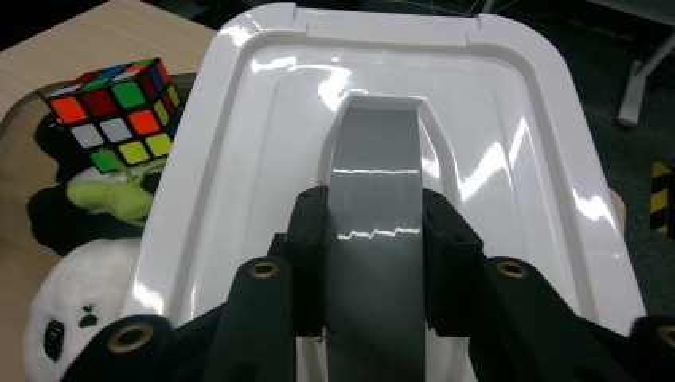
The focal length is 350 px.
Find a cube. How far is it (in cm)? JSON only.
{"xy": [115, 107], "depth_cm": 21.4}
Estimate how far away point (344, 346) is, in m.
0.076
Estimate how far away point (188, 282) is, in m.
0.104
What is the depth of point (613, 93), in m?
1.587
